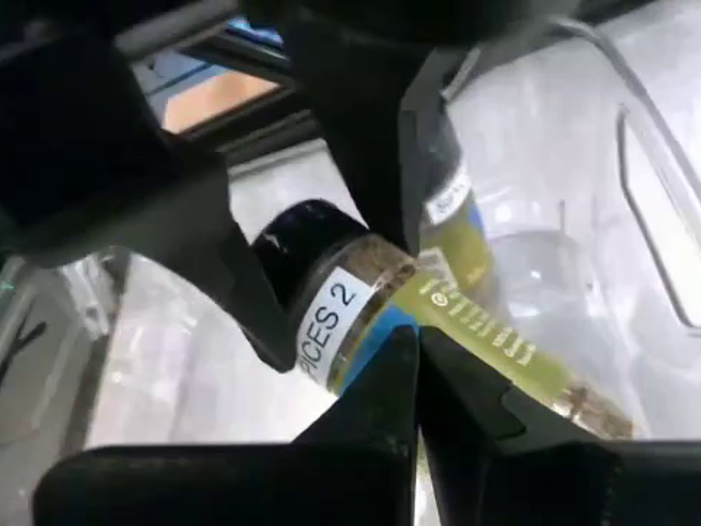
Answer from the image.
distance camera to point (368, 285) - 11.8 cm.
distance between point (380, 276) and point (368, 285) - 0.4 cm.
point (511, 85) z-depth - 31.5 cm.
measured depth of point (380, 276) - 11.9 cm.
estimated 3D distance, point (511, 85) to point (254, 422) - 26.8 cm.
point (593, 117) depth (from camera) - 27.1 cm.
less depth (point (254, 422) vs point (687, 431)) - Point (687, 431).
